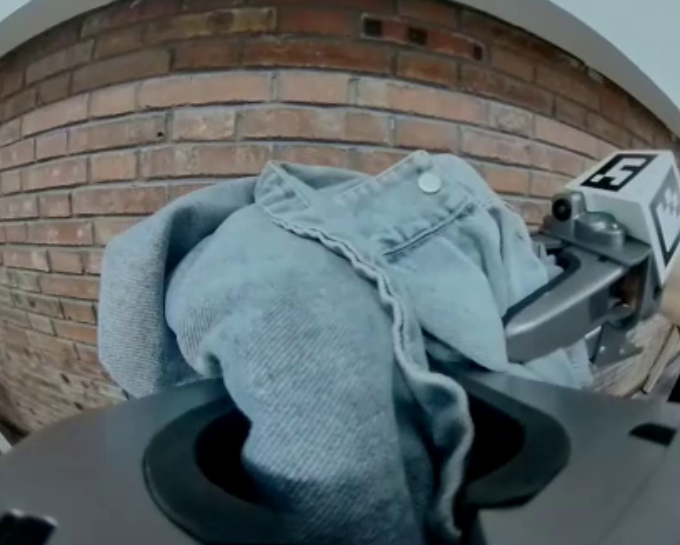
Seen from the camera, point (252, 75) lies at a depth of 0.31 m.
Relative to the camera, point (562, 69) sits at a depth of 0.32 m.
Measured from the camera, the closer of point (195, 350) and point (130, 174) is point (195, 350).
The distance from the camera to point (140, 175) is 0.35 m.
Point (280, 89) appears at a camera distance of 0.33 m.
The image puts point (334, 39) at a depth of 0.30 m.
